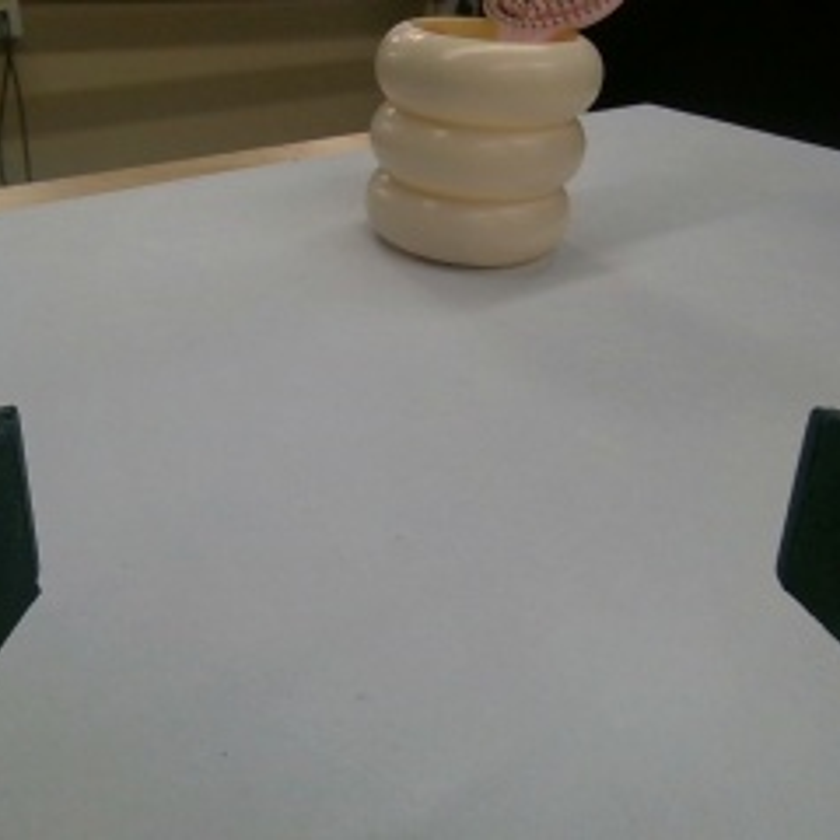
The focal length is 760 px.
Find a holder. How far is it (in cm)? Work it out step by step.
Pixel: (484, 134)
Edge pixels: (371, 132), (584, 153)
Size in the image = √((584 − 371)² + (153 − 132)²) = 214 px
Physical size ≈ 9.7 cm
Distance = focal length × physical size / size in the image = 760 × 9.7 / 214 = 34.4 cm
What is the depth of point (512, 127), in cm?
32.5
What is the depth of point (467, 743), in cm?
15.9
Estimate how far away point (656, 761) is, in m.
0.16
